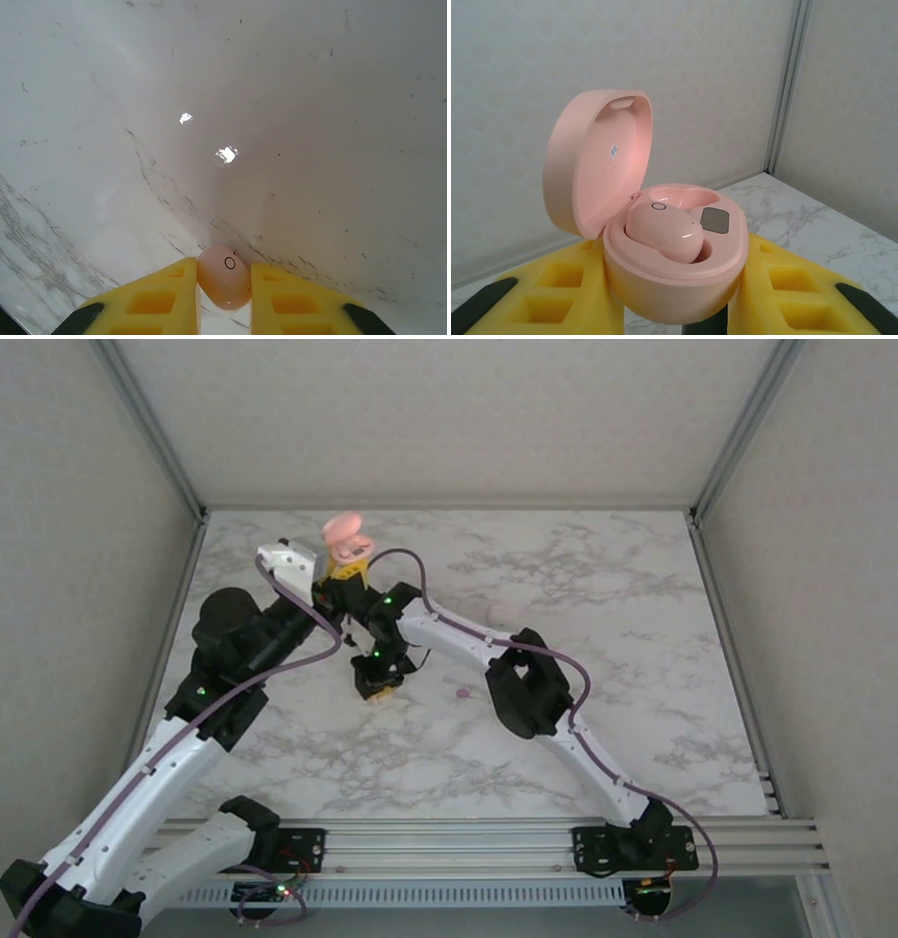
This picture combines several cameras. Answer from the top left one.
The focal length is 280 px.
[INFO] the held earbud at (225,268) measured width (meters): 0.021
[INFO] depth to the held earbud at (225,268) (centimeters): 8.8
